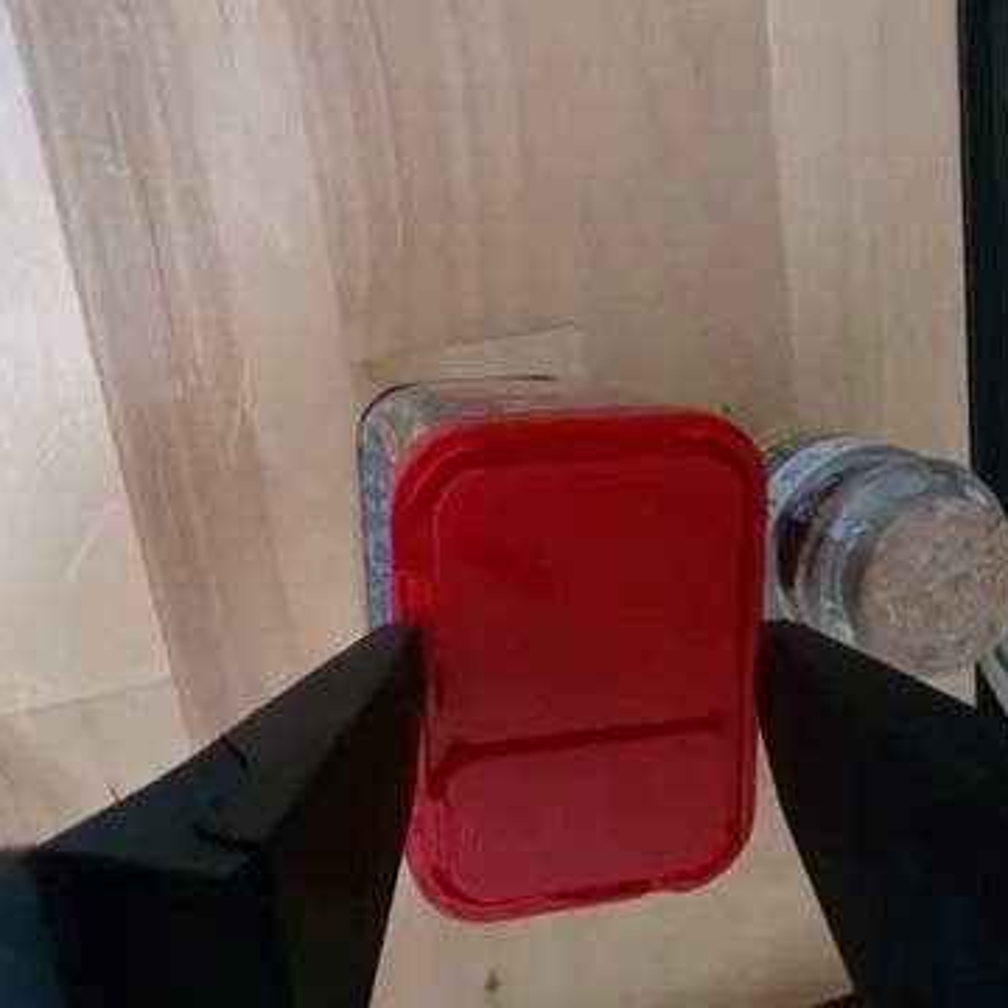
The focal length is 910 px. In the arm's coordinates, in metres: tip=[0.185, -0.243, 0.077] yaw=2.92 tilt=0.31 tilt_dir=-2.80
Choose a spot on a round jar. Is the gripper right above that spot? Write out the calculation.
Round jar: pixel (891, 550)
Going straight down, the gripper lands at: (575, 670)
Gap right in the picture ≈ 0.061 m
Gap up in the picture ≈ 0.006 m
Picture right, in the arm's axes = (cos(yaw), sin(yaw)) = (cos(2.92), sin(2.92)) = (-0.976, 0.220)
Picture up, in the arm's axes = (-sin(yaw), cos(yaw)) = (-0.220, -0.976)
Move = gap right * picture right + gap up * picture up = 0.061 * (-0.976, 0.220) + 0.006 * (-0.220, -0.976) = (-0.061, 0.008) m
Goal = tip + move = (0.185, -0.243) + (-0.061, 0.008) = (0.124, -0.235) m
Distance to move = sqrt((-0.061)^2 + 0.008^2) = 0.062 m
Lined up (within 0.02 m)? 0.062 >= 0.02, so no
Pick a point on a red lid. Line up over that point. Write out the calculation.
Red lid: pixel (575, 516)
Going straight down, the gripper lands at: (575, 670)
Gap right in the picture ≈ 0.000 m
Gap up in the picture ≈ 0.018 m
Picture right, in the arm's axes = (cos(yaw), sin(yaw)) = (cos(2.92), sin(2.92)) = (-0.976, 0.220)
Picture up, in the arm's axes = (-sin(yaw), cos(yaw)) = (-0.220, -0.976)
Move = gap right * picture right + gap up * picture up = 0.000 * (-0.976, 0.220) + 0.018 * (-0.220, -0.976) = (-0.004, -0.018) m
Goal = tip + move = (0.185, -0.243) + (-0.004, -0.018) = (0.181, -0.261) m
Distance to move = sqrt((-0.004)^2 + (-0.018)^2) = 0.018 m
Lined up before moving (within 0.02 m)? 0.018 < 0.02, so yes
